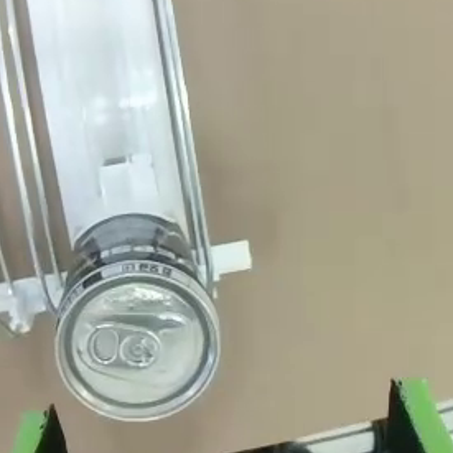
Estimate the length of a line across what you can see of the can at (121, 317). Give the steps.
True size: about 5.1 cm
Edges: (60, 317), (216, 317)
Apparent size = 216 - 60 = 156 px
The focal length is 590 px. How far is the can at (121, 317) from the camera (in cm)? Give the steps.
Depth = focal length * true size / apparent size = 590 * 5.1 / 156 = 19.3 cm
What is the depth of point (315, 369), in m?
0.372
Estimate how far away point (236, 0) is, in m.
0.309
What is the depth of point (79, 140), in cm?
30.9
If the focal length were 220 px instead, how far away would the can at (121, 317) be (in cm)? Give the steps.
Depth = focal length * true size / apparent size = 220 * 5.1 / 156 = 7.2 cm
